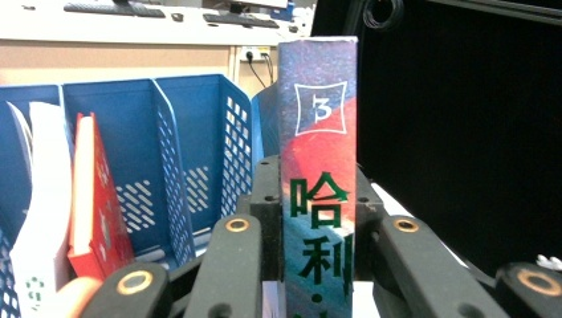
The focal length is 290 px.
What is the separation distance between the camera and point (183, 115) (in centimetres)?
35.3

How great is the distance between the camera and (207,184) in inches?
17.21

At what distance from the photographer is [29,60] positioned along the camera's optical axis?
1144 mm

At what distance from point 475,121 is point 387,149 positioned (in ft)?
1.398

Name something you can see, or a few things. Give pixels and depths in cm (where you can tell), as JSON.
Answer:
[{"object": "red book", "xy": [100, 213]}, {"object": "white book", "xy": [41, 199], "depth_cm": 16.8}, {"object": "rack", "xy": [200, 133], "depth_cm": 37.9}]

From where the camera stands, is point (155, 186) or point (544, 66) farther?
point (544, 66)

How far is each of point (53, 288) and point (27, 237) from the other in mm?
30

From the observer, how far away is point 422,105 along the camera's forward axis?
1221 millimetres

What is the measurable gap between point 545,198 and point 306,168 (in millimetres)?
1147

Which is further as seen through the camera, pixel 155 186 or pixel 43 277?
pixel 155 186

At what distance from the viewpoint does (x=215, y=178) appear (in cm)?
43.6

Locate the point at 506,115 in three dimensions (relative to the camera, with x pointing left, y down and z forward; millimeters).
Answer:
(-764, -147, 962)

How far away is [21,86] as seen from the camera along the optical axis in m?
0.253

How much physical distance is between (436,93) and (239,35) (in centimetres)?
99.7

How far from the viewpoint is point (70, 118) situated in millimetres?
272

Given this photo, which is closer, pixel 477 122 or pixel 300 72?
pixel 300 72

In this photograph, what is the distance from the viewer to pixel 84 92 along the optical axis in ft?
0.918

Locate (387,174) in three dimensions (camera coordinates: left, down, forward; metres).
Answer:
(-0.546, 0.076, 1.466)
